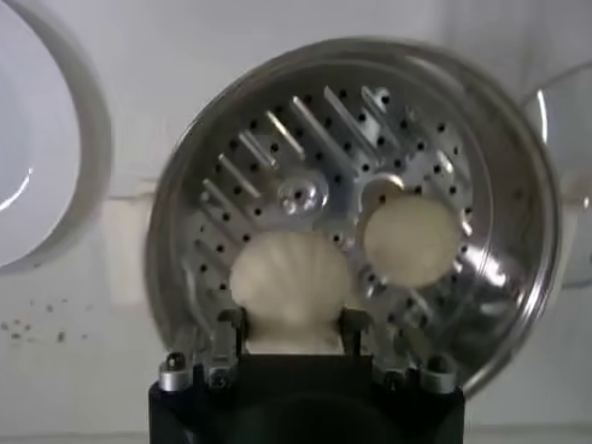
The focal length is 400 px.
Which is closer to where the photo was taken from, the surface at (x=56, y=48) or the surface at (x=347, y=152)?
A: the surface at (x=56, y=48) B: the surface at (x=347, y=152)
B
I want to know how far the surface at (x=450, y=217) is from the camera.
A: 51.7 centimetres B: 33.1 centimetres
B
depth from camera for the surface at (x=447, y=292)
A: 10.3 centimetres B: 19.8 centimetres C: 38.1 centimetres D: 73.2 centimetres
C
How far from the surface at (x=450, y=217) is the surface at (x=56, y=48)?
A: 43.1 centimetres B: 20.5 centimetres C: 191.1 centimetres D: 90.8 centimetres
A
